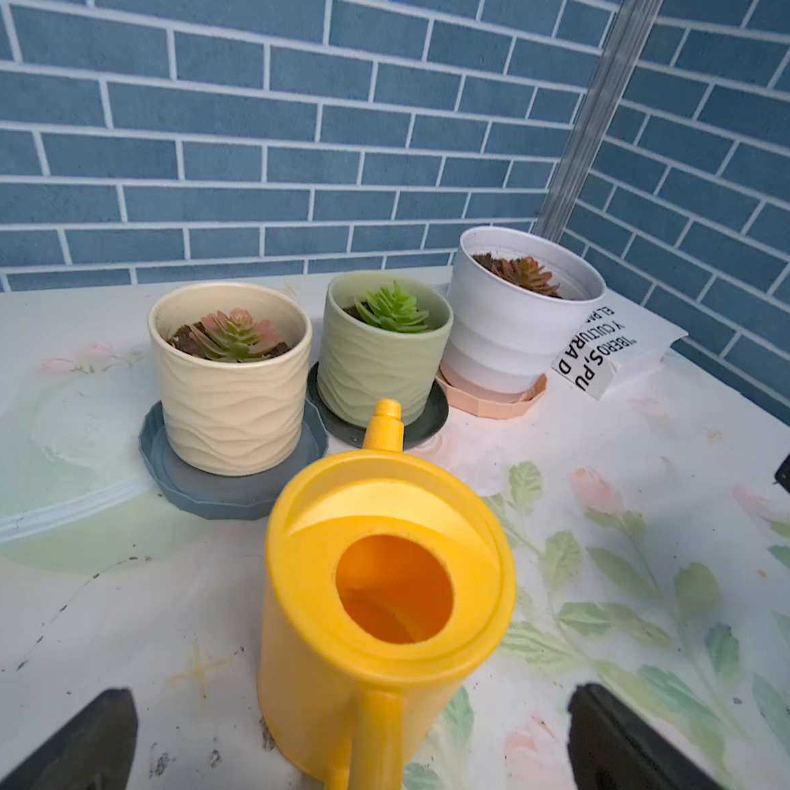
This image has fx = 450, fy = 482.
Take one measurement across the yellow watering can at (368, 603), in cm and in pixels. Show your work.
Actual size ≈ 13.9 cm
Edge pixels: (280, 749), (448, 473)
Apparent size = √((448 - 280)² + (749 - 473)²) = 323 px
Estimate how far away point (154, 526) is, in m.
0.295
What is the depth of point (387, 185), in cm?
61.9
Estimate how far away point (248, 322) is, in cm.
30.5
